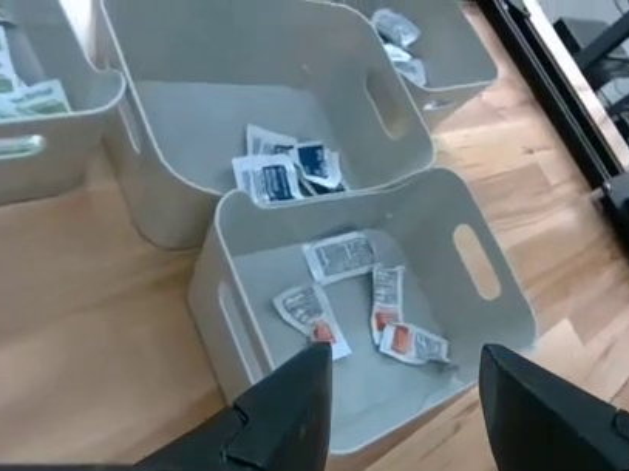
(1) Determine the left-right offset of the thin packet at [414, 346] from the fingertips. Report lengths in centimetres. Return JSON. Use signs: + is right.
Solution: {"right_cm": 3.0}
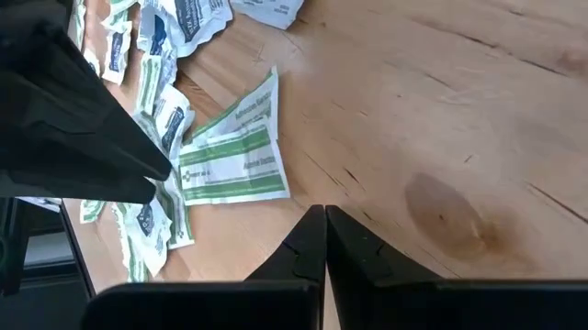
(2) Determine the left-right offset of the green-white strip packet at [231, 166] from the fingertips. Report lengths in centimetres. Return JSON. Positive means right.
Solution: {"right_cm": -4.4}
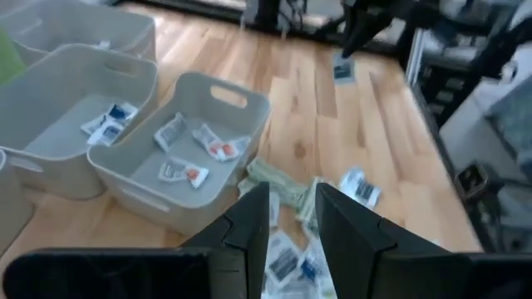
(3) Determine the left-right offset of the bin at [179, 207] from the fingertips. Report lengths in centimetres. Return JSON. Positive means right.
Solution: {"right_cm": -9.1}
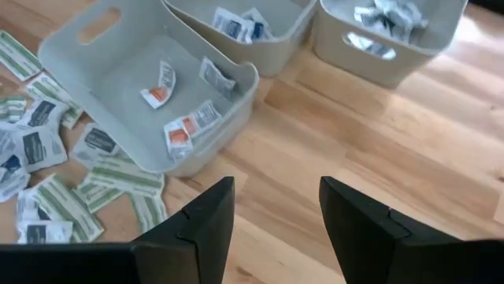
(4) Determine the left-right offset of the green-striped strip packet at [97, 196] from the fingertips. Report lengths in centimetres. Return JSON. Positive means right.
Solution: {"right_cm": -18.9}
